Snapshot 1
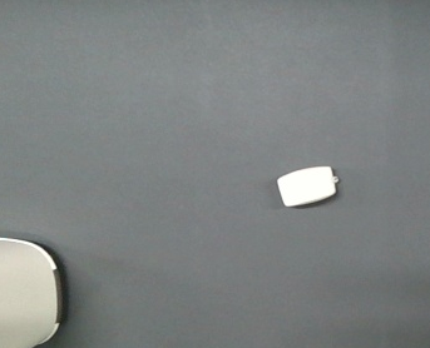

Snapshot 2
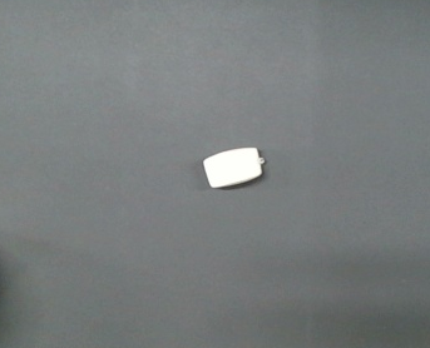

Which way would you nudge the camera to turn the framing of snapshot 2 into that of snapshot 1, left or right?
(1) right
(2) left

(2)

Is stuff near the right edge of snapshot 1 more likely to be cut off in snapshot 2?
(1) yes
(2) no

(2)

